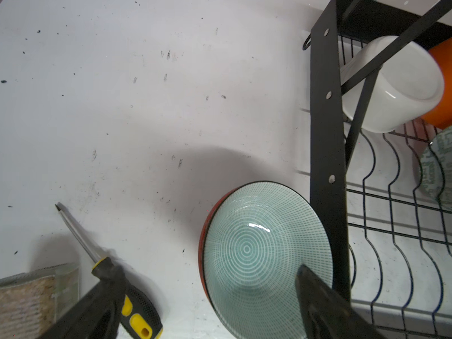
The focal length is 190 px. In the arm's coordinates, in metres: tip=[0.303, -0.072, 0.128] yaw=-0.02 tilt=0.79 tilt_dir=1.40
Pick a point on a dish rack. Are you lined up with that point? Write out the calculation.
Dish rack: at (409, 247)
Where the gripper would land if lowered vertically: (190, 252)
Gap right in the image ≈ 0.270 m
Gap up in the image ≈ -0.001 m
Image right, in the arm's axes = (cos(yaw), sin(yaw)) = (cos(-0.02), sin(-0.02)) = (1.000, -0.020)
Image up, in the arm's axes = (-sin(yaw), cos(yaw)) = (0.020, 1.000)
Move = gap right × image right + gap up × image up = 0.270 × (1.000, -0.020) + (-0.001) × (0.020, 1.000) = (0.270, -0.006) m
New position = tip + move = (0.303, -0.072) + (0.270, -0.006) = (0.573, -0.078) m
Length of the move = √(0.270² + (-0.006)²) = 0.270 m
Lined up (within 0.02 m)? 0.270 ≥ 0.02, so no
